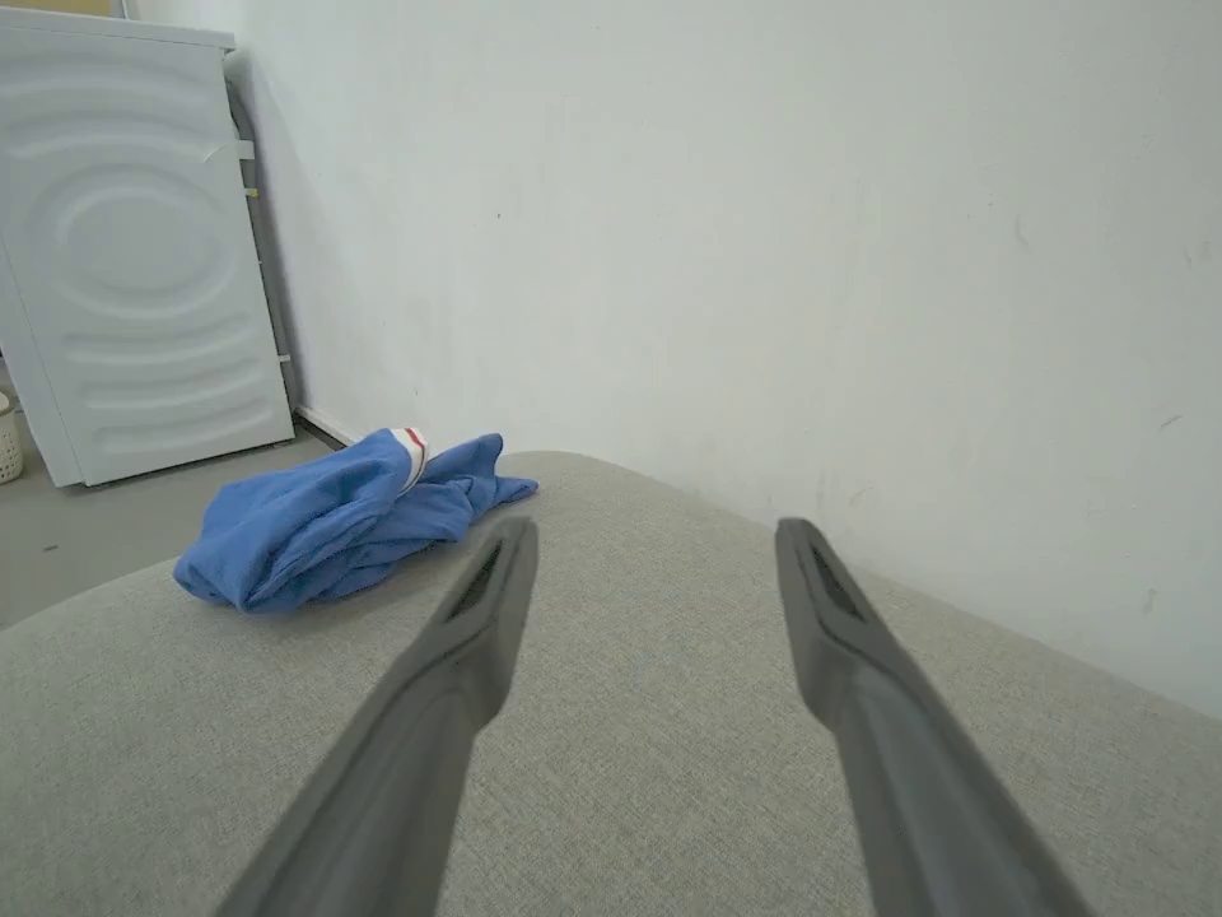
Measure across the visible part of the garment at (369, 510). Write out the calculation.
Real span ≈ 21.4 cm
Opposite edges: (177, 580), (496, 464)
Apparent span = √((496 - 177)² + (580 - 464)²) = 339 px
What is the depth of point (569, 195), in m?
0.71
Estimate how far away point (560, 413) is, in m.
0.85
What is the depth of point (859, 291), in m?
0.51
